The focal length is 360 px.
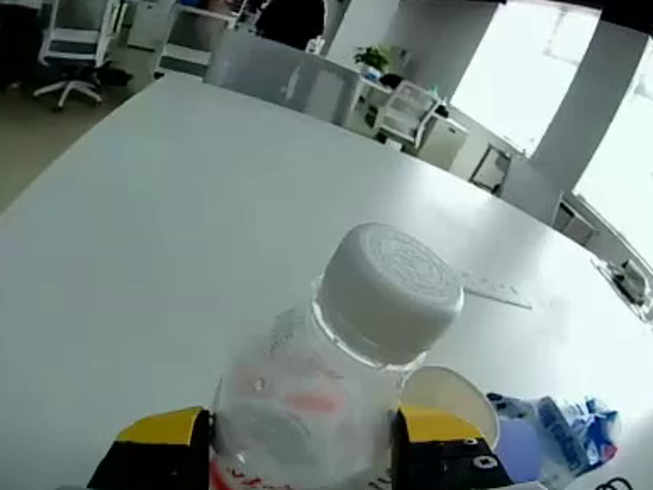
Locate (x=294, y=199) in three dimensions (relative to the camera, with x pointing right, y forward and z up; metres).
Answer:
(-0.043, 0.476, 0.061)

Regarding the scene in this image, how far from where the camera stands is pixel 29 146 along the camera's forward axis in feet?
4.59

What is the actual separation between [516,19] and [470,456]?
4.92m

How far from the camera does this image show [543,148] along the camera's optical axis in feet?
9.37

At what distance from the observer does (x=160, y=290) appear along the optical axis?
260 mm

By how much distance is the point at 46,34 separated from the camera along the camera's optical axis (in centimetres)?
158.9

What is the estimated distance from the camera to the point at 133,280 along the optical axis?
0.25 meters

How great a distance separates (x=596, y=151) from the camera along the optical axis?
90.00 inches

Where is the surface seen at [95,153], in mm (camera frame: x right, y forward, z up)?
(-284, 369, 117)

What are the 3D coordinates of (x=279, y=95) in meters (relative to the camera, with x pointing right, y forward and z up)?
(-0.124, 0.912, 0.407)

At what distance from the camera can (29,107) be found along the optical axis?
5.598ft

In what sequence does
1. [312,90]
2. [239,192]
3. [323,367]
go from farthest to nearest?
[312,90], [239,192], [323,367]

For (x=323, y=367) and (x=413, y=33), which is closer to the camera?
(x=323, y=367)

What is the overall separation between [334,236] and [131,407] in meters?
0.32

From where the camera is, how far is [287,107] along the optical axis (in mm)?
932

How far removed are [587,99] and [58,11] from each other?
4241mm

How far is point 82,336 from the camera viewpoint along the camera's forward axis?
19.5 centimetres

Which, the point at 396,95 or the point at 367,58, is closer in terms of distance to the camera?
the point at 396,95

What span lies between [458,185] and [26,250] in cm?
101.1

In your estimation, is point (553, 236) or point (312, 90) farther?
point (553, 236)

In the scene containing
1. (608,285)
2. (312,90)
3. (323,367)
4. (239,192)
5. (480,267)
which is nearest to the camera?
(323,367)

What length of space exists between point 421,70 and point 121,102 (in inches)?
172.84

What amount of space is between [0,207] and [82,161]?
49.99 inches
